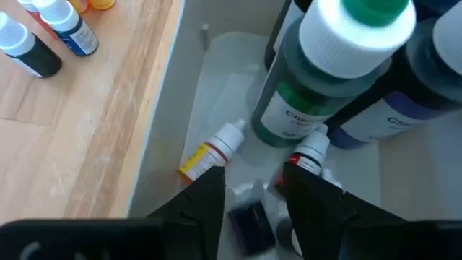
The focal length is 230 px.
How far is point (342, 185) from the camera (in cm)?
14.3
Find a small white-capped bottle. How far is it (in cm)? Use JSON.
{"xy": [215, 152], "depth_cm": 12.6}
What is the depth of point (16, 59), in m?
0.133
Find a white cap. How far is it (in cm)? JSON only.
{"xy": [347, 46], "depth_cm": 6.1}
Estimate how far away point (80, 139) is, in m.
0.143
